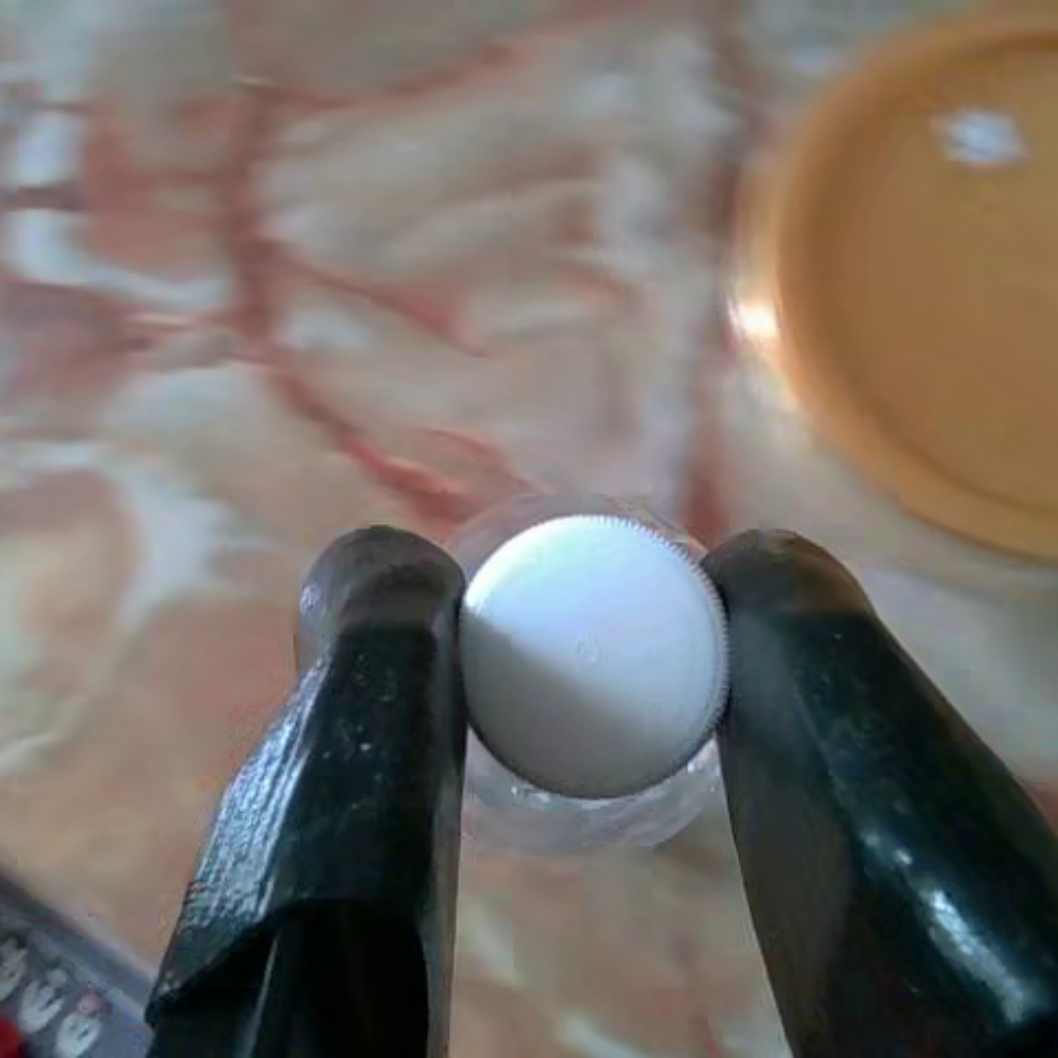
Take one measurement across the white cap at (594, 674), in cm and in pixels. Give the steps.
True span ≈ 2.6 cm
Edges: (594, 516), (594, 796)
Span in the image = 796 − 516 = 280 px
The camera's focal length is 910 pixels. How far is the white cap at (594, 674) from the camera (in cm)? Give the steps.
Distance = focal length × true span / span in the image = 910 × 2.6 / 280 = 8.4 cm
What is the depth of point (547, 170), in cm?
25.6
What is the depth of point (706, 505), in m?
0.225
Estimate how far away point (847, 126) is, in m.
0.183
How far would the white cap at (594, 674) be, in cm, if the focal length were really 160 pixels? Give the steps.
Distance = focal length × true span / span in the image = 160 × 2.6 / 280 = 1.5 cm
